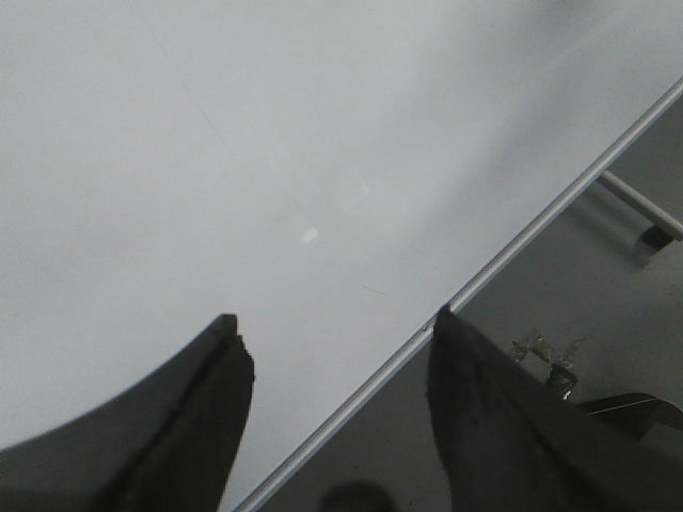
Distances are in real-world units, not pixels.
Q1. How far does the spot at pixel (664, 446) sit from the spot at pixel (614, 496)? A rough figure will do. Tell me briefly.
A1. About 883 millimeters, straight-line.

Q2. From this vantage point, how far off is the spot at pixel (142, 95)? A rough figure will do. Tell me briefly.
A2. The camera is 262 millimeters from the spot at pixel (142, 95).

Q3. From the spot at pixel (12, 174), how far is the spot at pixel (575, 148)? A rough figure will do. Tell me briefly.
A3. 422 millimeters

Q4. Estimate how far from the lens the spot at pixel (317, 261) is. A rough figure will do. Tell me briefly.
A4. 355 millimeters, roughly.

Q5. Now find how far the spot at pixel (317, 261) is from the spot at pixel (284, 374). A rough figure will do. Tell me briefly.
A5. Straight line: 87 millimeters.

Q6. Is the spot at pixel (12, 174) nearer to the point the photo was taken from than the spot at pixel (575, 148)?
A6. Yep.

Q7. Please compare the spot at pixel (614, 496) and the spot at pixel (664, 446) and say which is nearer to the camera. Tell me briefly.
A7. The closer one is the spot at pixel (614, 496).

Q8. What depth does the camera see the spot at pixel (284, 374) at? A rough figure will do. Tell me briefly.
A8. I'd estimate 374 millimeters.

